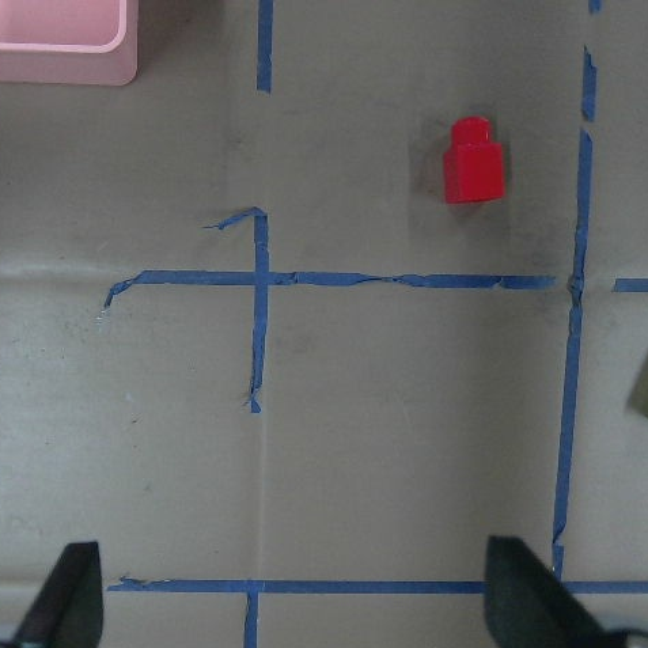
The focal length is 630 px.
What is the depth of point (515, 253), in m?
0.474
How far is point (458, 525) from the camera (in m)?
0.495
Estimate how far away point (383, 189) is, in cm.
46.7
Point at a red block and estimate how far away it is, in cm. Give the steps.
Pixel: (473, 160)
Edges: (471, 117), (476, 203)
Span in the image = sqrt((476 - 471)^2 + (203 - 117)^2) = 86 px
True span: about 6.0 cm
Distance = focal length * true span / span in the image = 630 * 6.0 / 86 = 44.0 cm
